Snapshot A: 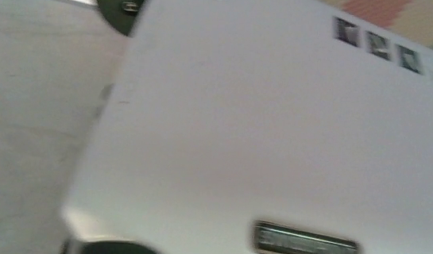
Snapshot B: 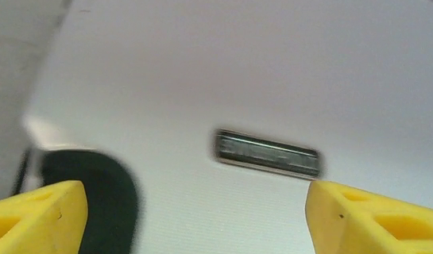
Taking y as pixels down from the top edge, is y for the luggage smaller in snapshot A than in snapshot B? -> No
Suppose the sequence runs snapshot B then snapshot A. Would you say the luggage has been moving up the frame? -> No
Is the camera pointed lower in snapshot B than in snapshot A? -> Yes
